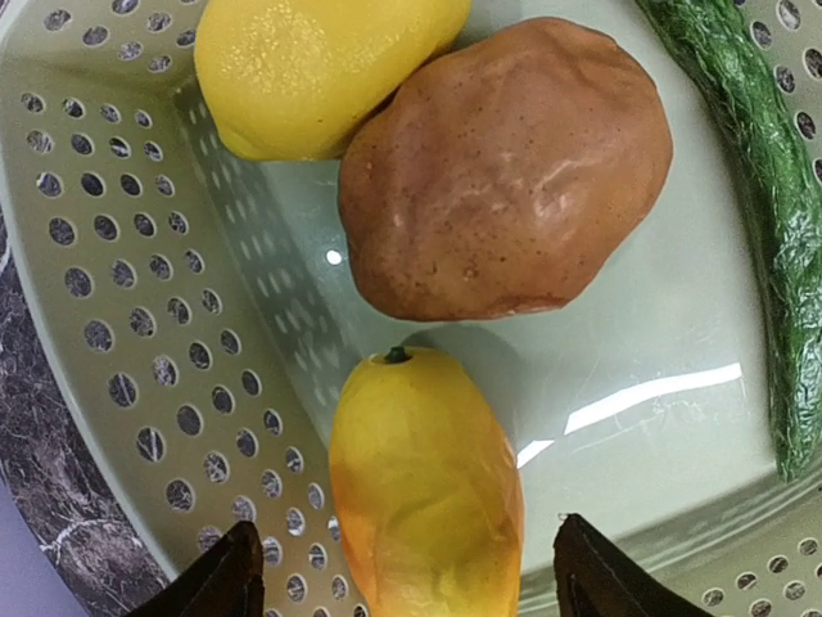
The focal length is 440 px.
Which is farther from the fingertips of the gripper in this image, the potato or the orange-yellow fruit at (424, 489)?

potato

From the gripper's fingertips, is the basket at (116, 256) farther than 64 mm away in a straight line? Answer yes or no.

Yes.

